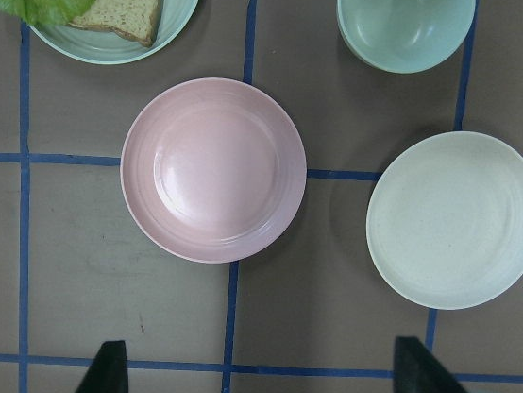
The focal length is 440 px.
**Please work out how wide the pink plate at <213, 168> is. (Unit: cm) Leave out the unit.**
20.0

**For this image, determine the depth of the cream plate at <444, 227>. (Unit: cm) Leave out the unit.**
50.2

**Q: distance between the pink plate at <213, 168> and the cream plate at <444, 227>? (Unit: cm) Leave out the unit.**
27.3

